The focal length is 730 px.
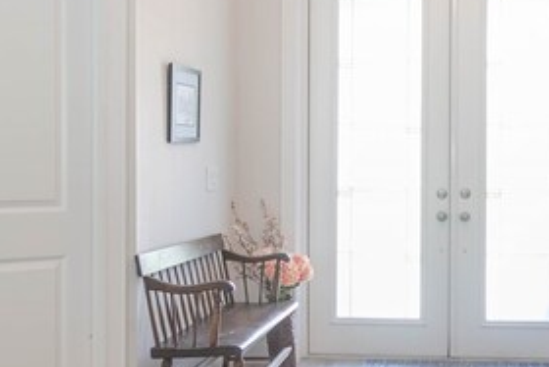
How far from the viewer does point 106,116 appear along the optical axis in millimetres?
2868

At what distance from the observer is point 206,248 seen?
3649 millimetres

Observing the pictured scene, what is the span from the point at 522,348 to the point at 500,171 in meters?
1.04

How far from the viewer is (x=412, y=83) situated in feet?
13.8

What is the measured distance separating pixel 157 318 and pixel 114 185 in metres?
0.59

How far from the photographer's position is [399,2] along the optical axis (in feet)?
13.9

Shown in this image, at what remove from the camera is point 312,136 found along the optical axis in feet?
14.3

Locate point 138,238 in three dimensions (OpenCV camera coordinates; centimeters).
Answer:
(-52, 21, 296)

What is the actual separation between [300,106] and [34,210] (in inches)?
73.2

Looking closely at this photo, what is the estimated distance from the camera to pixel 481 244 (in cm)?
415

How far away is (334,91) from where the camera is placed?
14.1ft

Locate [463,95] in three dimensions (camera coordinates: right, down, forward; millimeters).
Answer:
(1097, -512, 4127)

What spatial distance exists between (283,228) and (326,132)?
0.63 metres

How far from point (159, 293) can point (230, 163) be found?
4.12 feet

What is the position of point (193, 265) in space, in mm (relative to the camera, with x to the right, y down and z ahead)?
(-368, 382, 3498)

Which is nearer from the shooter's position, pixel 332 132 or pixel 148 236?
pixel 148 236

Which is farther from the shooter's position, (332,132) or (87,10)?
(332,132)

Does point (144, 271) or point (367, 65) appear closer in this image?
point (144, 271)

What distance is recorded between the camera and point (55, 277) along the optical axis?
2.87 meters

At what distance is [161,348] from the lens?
2.97 meters

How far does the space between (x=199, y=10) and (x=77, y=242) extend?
135 cm
